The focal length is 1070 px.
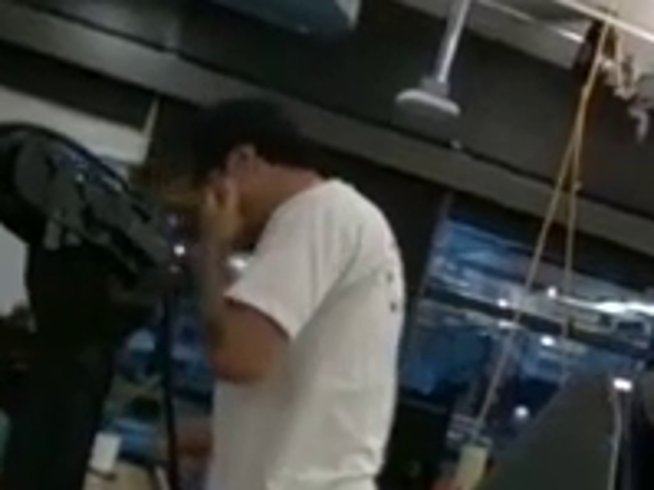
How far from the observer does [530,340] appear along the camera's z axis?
4584 millimetres

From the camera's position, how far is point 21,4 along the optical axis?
4.353 metres

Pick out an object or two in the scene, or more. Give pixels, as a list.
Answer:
- person [294,389]

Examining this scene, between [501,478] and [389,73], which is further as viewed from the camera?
[389,73]

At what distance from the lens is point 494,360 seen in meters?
4.572

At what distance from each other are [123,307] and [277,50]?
3.913 m

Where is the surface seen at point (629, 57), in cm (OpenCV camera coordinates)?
(128.2, -80.0, 442.5)

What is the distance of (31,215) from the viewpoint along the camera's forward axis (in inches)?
25.18

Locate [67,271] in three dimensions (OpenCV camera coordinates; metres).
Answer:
(-0.146, 0.015, 0.666)

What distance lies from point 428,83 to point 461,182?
437 mm

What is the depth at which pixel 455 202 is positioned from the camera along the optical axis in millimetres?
4598

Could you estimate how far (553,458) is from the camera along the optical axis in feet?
0.269

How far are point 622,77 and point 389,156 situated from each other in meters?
1.078

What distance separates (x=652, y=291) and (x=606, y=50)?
3.620 ft

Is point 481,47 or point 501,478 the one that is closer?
point 501,478

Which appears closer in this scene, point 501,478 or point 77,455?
point 501,478

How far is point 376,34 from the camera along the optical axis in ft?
14.945

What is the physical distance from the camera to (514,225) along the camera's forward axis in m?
4.620
